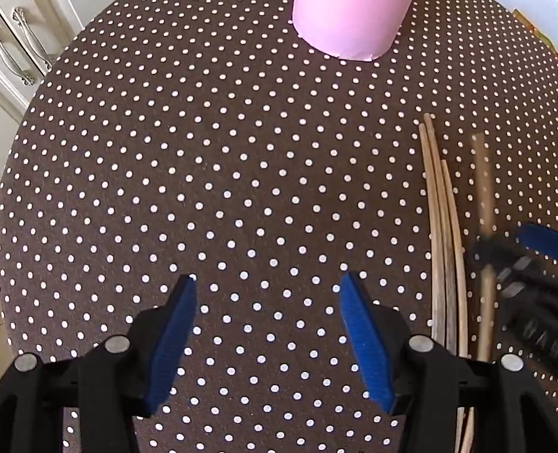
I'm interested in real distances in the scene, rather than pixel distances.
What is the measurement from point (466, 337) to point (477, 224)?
6.9 centimetres

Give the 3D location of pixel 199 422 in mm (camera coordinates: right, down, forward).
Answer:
(-39, 101, 141)

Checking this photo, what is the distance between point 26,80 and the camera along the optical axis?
14.22 inches

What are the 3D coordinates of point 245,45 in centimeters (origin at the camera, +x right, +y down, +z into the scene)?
(-2.3, -12.4, 19.8)

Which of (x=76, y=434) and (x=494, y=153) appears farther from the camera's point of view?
(x=494, y=153)

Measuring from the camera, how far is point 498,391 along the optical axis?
59 millimetres

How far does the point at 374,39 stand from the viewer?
183 millimetres

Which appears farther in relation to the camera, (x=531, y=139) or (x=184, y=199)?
(x=531, y=139)

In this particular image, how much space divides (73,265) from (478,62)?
1.098 ft

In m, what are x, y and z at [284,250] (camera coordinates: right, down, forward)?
(0.003, 0.012, 0.166)

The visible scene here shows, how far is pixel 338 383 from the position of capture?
0.151 metres

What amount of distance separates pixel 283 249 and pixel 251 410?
85 mm

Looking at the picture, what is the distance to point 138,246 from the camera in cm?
16.2

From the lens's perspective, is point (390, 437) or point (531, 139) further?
point (531, 139)

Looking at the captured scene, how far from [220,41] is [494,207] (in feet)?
0.716

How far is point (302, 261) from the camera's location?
0.165 m

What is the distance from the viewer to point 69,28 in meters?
0.342

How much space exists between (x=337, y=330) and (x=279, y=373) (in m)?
0.036

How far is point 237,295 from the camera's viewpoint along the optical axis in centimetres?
16.0

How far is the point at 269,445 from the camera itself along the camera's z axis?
0.462 ft

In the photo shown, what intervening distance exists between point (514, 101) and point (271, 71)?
20.7 centimetres
